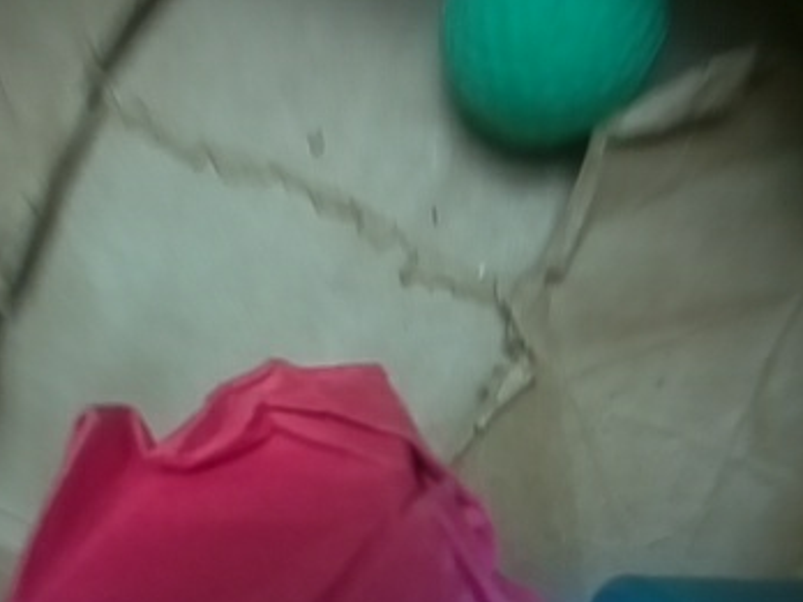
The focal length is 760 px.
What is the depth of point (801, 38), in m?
0.145
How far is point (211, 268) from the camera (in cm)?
16.5
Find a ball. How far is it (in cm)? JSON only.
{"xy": [554, 21], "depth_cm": 12.2}
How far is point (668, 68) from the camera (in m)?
0.145
